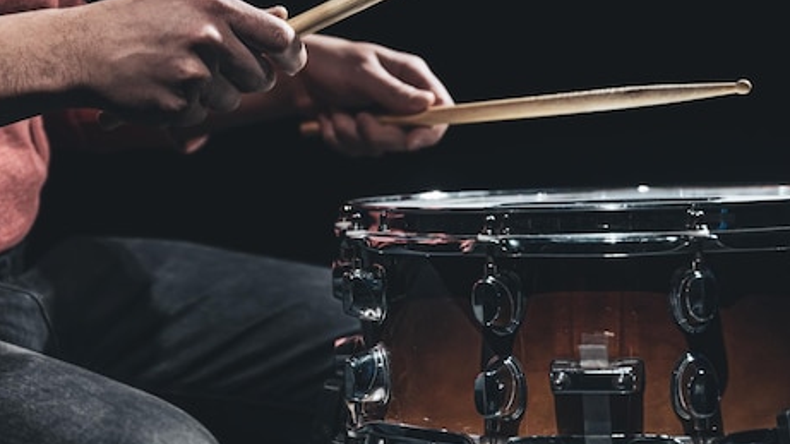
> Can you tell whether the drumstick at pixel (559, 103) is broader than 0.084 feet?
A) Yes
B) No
B)
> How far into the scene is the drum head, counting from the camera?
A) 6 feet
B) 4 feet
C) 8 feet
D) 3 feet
B)
